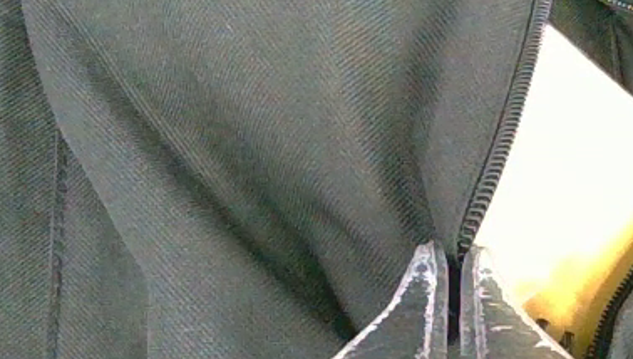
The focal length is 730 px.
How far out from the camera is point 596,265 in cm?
19.5

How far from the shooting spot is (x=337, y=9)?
6.81 inches

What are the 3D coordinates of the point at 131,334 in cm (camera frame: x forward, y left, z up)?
(24.4, 5.6, -4.9)

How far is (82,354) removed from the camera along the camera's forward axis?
9.68 inches

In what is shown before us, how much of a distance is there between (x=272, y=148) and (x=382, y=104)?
0.031 m

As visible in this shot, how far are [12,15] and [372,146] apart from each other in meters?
0.127

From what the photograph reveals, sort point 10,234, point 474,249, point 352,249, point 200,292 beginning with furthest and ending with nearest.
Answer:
point 10,234 > point 200,292 > point 352,249 > point 474,249

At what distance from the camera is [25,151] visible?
246 mm

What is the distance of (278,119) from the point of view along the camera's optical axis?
18.1cm

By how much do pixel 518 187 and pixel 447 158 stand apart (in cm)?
4.9

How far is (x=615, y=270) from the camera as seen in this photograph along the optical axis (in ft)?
0.644

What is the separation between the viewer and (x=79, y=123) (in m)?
0.223

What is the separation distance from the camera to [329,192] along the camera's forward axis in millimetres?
179

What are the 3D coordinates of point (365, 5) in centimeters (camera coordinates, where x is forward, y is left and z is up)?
(17.1, -1.2, 4.1)

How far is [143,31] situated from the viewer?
194 millimetres

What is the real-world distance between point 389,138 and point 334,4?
0.034m

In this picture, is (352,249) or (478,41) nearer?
(478,41)

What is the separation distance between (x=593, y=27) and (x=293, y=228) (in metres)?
0.115

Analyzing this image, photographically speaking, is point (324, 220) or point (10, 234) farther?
point (10, 234)

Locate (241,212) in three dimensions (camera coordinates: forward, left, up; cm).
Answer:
(20.0, 1.9, -0.9)

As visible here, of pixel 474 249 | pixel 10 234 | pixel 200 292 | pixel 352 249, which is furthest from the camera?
pixel 10 234
